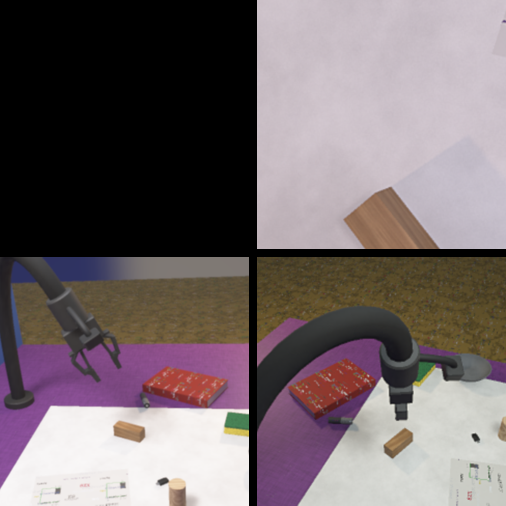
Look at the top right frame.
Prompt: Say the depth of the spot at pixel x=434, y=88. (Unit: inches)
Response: About 12.0 inches

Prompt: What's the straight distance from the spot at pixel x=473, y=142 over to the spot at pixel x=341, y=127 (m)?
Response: About 0.090 meters

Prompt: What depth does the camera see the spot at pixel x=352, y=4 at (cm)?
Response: About 32.2 centimeters

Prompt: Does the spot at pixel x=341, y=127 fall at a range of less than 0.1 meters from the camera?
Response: No

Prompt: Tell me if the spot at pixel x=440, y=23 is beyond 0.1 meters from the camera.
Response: Yes

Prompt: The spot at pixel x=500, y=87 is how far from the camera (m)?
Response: About 0.291 meters

